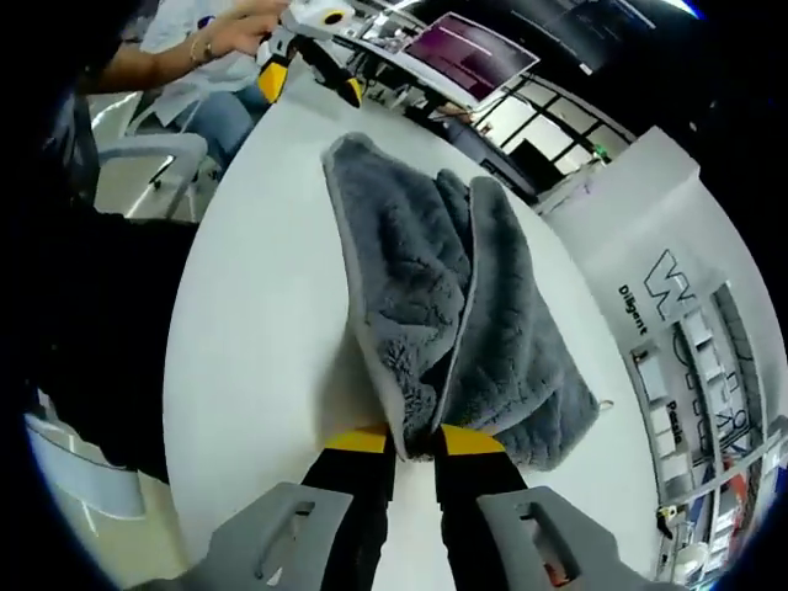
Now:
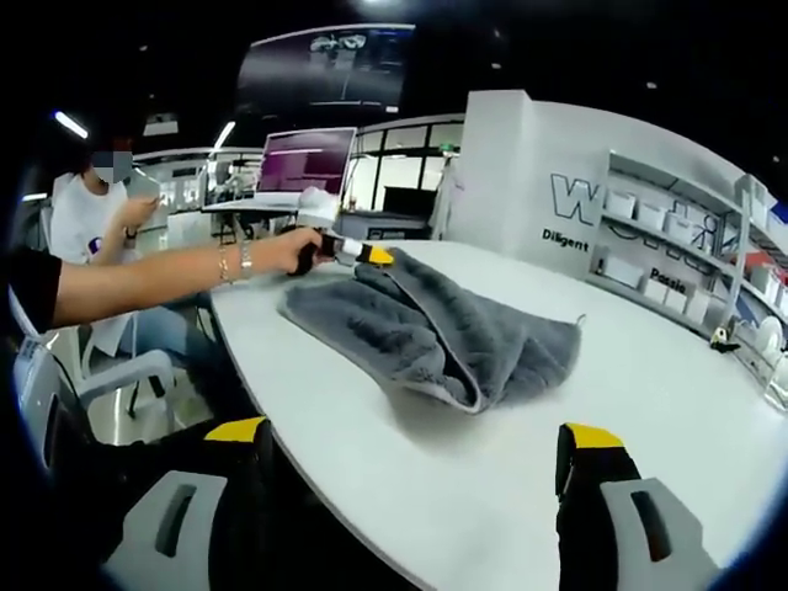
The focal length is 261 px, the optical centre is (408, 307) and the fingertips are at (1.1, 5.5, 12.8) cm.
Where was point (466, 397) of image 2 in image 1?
[418, 430]
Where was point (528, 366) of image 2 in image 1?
[528, 429]
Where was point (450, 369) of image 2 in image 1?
[435, 374]
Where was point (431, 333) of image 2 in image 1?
[461, 298]
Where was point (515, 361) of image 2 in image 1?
[523, 414]
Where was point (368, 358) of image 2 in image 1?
[364, 270]
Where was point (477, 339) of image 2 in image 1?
[499, 350]
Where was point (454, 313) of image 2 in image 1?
[503, 294]
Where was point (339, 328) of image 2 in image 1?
[367, 211]
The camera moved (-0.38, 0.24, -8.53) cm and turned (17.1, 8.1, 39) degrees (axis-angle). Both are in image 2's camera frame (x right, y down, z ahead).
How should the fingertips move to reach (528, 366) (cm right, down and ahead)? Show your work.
Same point in image 1: (528, 429)
Lens distortion: too large to triangulate
Depth ≈ 21.9 cm
Right of the camera ≈ 11.1 cm
Down from the camera ≈ 5.4 cm
From the fingertips = (right, down, depth) - fingertips = (11.1, 5.4, 21.9) - (1.1, 5.5, 12.8) = (10.0, -0.1, 9.1) cm
Between the fingers? no
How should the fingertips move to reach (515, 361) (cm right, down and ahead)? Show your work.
Same point in image 1: (523, 414)
Lens distortion: too large to triangulate
Depth ≈ 22.1 cm
Right of the camera ≈ 9.8 cm
Down from the camera ≈ 4.9 cm
From the fingertips = (right, down, depth) - fingertips = (9.8, 4.9, 22.1) - (1.1, 5.5, 12.8) = (8.7, -0.6, 9.3) cm
Between the fingers? no
